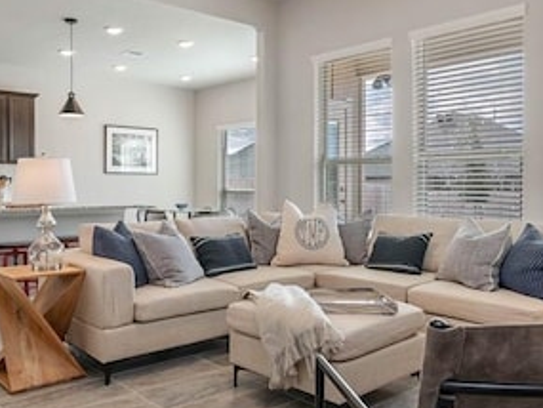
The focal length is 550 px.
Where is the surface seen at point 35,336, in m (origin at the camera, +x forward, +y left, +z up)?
(3.24, 1.45, -0.81)

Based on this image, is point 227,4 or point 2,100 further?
point 2,100

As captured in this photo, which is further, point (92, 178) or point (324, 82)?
point (92, 178)

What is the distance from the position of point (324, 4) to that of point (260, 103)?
1213 millimetres

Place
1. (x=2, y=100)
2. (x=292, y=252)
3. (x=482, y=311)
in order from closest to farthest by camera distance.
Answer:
(x=482, y=311) < (x=292, y=252) < (x=2, y=100)

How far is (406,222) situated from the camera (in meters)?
4.68

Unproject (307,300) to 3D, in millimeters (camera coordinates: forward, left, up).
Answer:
(2899, -177, -501)

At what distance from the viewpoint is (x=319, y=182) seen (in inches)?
229

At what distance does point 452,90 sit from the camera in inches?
188

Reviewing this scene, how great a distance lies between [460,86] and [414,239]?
1.36 metres

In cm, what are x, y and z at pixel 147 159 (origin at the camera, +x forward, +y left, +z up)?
(953, 222, 79)

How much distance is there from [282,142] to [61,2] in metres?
2.67

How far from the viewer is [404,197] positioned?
5073 mm

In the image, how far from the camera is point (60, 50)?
23.1ft

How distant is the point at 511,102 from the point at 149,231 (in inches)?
116

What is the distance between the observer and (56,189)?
130 inches

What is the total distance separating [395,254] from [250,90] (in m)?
5.40

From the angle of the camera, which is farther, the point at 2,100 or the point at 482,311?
the point at 2,100

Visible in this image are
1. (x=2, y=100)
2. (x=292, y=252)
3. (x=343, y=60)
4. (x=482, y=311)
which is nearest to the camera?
(x=482, y=311)

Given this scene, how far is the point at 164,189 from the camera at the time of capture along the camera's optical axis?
9809 mm

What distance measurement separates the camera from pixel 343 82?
5.59 meters

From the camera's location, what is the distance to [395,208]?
514 cm

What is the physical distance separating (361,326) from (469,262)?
134 centimetres
